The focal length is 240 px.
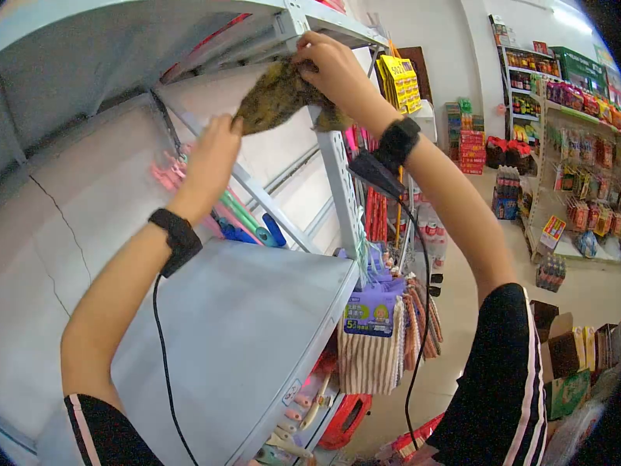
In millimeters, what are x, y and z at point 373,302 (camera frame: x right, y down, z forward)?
(141, 154, 504)

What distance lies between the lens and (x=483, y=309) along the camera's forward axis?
197 millimetres

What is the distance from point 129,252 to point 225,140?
7.01 inches

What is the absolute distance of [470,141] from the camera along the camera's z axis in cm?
290.4

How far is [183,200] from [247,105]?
186 mm

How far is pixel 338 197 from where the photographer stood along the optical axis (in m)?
0.43

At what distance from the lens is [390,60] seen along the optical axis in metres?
0.94

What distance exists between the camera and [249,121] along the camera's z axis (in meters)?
0.33

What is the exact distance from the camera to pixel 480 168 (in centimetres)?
298.6

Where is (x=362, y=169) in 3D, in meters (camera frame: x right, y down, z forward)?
(0.059, -0.070, 0.257)

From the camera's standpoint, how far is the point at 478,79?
2494 millimetres

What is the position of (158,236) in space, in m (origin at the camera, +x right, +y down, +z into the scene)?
(-0.158, 0.004, 0.212)

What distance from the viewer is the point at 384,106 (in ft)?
0.76

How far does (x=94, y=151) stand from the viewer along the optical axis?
44.8cm
